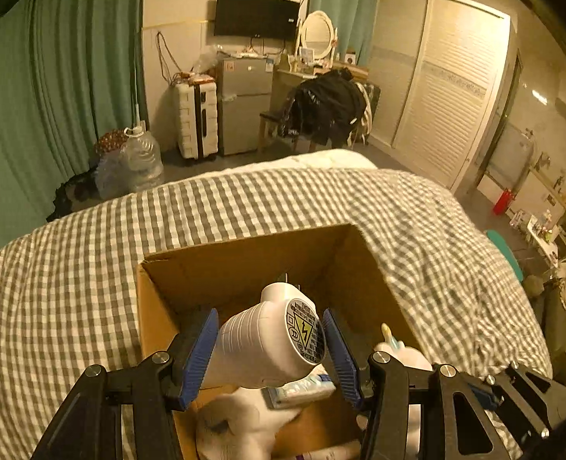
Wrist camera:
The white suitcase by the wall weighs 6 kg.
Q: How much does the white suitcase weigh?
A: The white suitcase weighs 6 kg.
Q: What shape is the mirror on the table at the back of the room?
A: The mirror is oval.
Q: What's the z-distance of the bed at pixel (85, 265) from the camera? Reply in plain English.
A: Measured from the camera, the bed at pixel (85, 265) is 237mm away.
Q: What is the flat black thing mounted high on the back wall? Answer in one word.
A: Television
Q: What is the distance between the bed at pixel (85, 265) and the spot at pixel (306, 331), measured point to point? Reply in plain English.
A: The bed at pixel (85, 265) and the spot at pixel (306, 331) sit about 308mm from each other.
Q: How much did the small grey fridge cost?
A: I can't tell from the photo how much the fridge cost.
